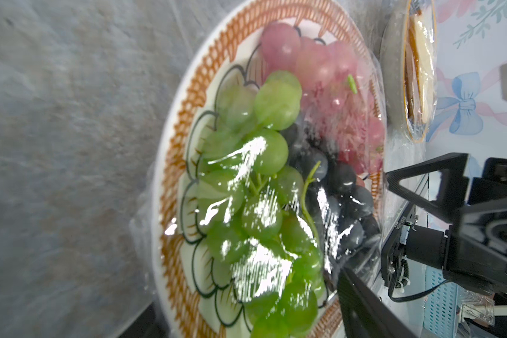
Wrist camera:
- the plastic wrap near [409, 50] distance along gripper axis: 7.8 inches.
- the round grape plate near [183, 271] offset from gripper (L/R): Left by 1.1 inches.
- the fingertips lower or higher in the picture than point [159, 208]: Lower.
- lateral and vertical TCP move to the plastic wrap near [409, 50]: Right by 6.4 inches; up by 3.6 inches.
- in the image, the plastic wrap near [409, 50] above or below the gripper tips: Above.
